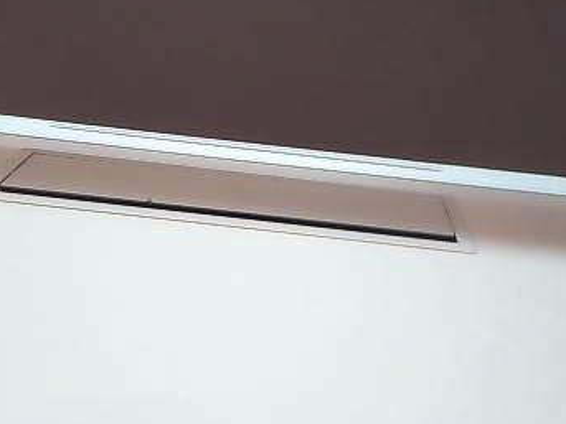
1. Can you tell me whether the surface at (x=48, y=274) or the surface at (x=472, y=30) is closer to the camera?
the surface at (x=48, y=274)
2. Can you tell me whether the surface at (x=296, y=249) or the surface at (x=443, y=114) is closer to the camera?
the surface at (x=296, y=249)
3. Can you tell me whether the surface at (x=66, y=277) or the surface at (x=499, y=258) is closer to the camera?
the surface at (x=66, y=277)
